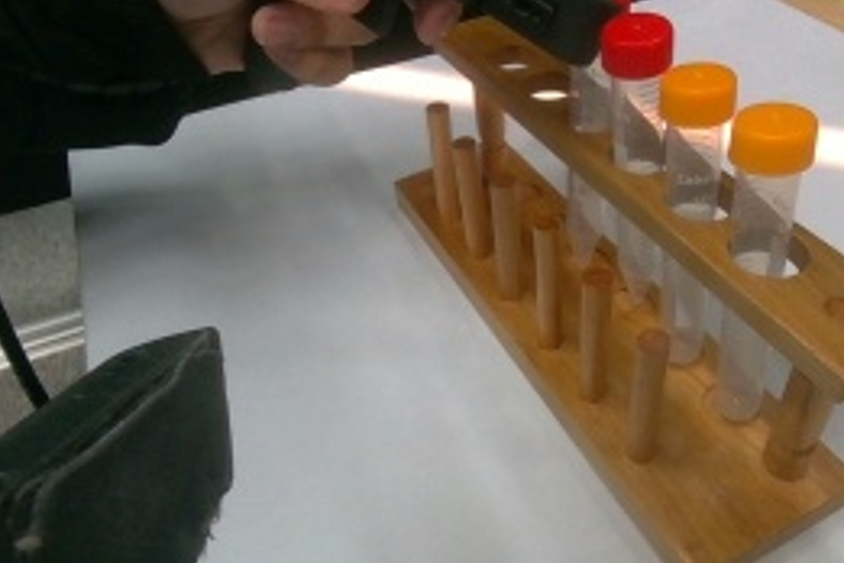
Width across the red cap at column 638, row 33, please. Tell me briefly.
Answer:
About 0.019 m across.
distance from camera to the red cap at column 638, row 33? Tell me briefly.
Answer:
Depth: 0.199 m.
